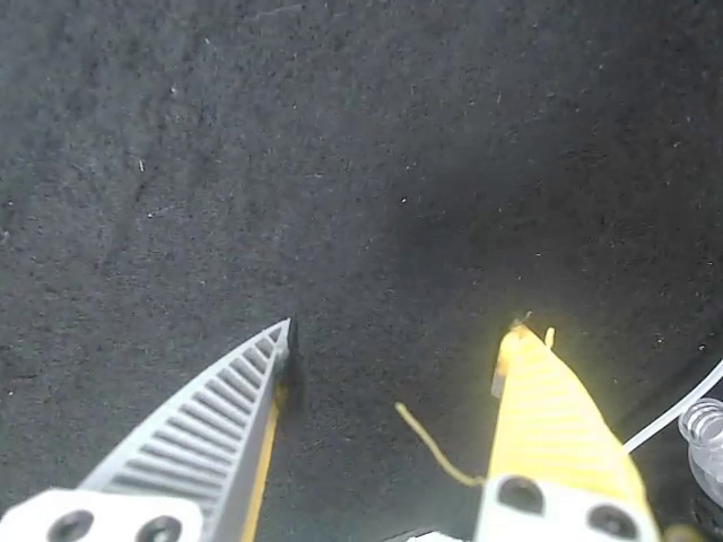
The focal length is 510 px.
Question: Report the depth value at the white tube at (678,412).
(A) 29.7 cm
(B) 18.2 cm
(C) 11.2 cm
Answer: B

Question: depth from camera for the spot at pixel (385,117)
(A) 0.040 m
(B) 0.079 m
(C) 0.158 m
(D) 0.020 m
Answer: C

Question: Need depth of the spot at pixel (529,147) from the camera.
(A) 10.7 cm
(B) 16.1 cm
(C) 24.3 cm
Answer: B

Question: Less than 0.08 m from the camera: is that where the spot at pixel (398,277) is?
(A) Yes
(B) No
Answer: B

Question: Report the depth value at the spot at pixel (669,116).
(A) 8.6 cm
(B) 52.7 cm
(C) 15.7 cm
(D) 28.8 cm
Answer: C

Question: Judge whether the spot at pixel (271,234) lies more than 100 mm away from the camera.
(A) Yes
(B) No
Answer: A

